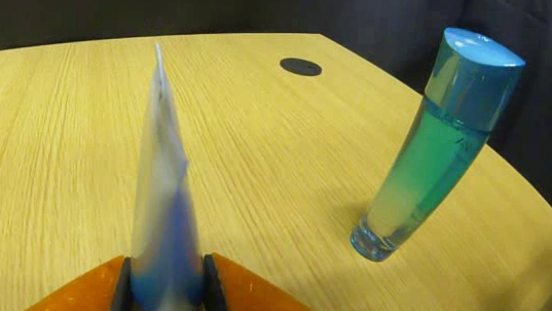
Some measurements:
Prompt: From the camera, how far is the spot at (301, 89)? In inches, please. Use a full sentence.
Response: The spot at (301, 89) lies at roughly 13 in from the camera.

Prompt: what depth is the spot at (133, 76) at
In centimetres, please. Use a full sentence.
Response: The z-distance from the camera to the spot at (133, 76) is 30 cm.

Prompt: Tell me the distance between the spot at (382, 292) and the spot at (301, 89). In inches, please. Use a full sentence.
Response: The spot at (382, 292) and the spot at (301, 89) are 10 in apart.

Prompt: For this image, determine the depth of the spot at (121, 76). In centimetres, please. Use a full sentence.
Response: The estimated depth of the spot at (121, 76) from the camera is 30 cm.

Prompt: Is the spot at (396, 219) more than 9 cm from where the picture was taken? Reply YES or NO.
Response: YES

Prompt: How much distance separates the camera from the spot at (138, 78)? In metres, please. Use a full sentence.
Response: The spot at (138, 78) appears at a camera distance of 0.30 m.

